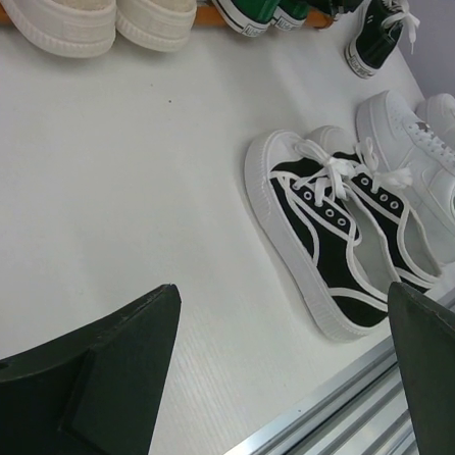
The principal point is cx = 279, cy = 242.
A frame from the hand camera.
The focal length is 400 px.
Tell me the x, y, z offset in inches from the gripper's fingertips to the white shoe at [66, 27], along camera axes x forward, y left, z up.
[6.4, 6.7, 7.5]

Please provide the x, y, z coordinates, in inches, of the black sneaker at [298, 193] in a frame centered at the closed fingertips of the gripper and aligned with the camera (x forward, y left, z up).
[10.3, -0.7, 2.7]

